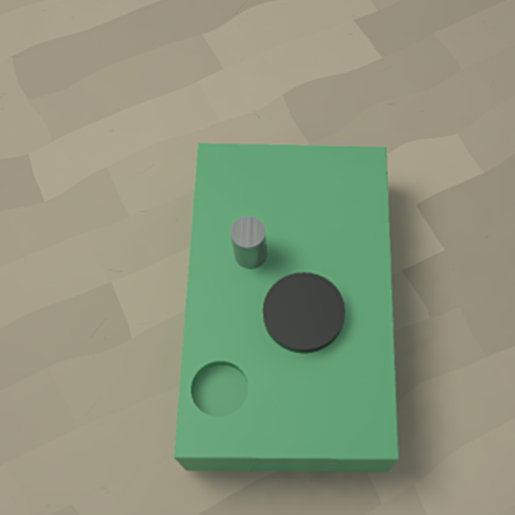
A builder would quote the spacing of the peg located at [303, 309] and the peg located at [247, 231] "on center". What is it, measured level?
4.5 cm

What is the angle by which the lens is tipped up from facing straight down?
25 degrees

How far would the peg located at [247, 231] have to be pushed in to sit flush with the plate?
2.7 cm

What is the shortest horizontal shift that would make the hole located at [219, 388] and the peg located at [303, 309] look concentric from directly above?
5.8 cm

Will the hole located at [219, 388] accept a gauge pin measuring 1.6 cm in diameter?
Yes

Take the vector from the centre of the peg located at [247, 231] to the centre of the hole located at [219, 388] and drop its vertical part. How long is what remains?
7.6 cm

